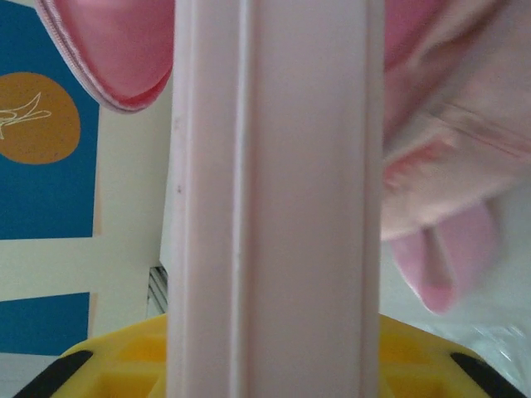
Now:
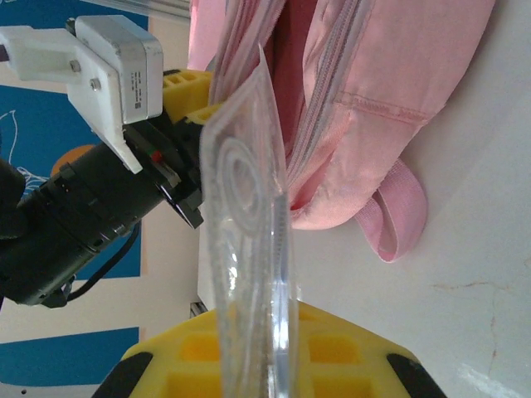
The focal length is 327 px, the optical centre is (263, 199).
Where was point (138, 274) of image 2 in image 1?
[89, 235]
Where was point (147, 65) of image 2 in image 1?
moved
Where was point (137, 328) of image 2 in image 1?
[87, 294]
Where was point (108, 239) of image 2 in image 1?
moved
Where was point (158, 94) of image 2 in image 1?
moved
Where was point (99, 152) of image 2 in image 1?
moved
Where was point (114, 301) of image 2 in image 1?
[61, 264]
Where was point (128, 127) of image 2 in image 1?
moved
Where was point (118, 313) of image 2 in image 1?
[64, 278]
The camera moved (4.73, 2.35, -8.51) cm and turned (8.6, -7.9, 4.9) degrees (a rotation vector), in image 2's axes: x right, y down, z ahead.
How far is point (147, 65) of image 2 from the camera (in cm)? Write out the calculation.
Same point in image 1: it moved, so can't triangulate
Estimated depth ~ 15.8 cm
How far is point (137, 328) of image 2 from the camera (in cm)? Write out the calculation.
Same point in image 1: (87, 294)
Lens distortion: small
Corrected for the turn = (87, 294) rotated by (-8.6, 7.9, -4.9) degrees = (144, 355)
Disparity in y = 355 - 328 = 27 px
Pixels from centre = 355 - 199 = 156 px
Depth = (focal length * move down - pixels from centre * move ahead) / disparity = (327 * 2.35 - 156 * (-8.51)) / 27 = (768.45 - (-1327.56)) / 27 = 2096.01 / 27 = 77.6 cm
